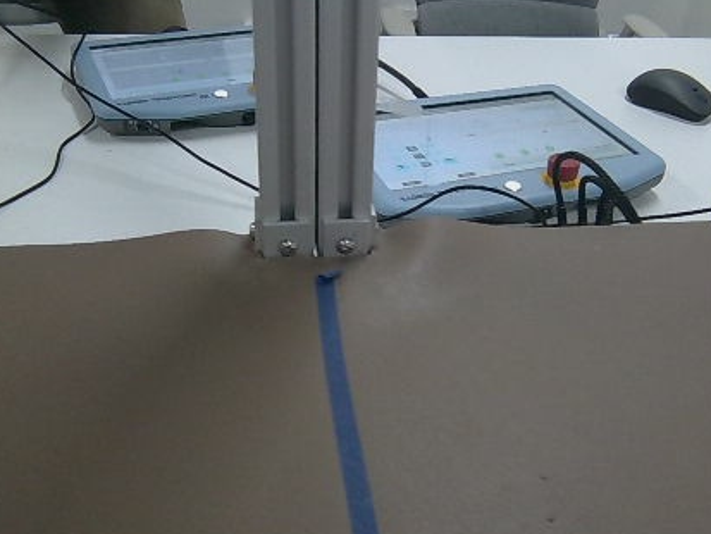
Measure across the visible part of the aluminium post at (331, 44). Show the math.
Real span ≈ 6.2 cm
Edges: (255, 44), (377, 44)
Span in pixels = 377 - 255 = 122 px
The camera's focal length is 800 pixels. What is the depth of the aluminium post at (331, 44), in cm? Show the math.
Distance from the camera = focal length * real span / span in pixels = 800 * 6.2 / 122 = 40.7 cm
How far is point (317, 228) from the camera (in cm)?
46.3
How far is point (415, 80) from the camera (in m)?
0.981
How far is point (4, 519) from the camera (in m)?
0.302
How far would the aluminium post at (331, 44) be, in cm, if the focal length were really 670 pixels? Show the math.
Distance from the camera = focal length * real span / span in pixels = 670 * 6.2 / 122 = 34.0 cm
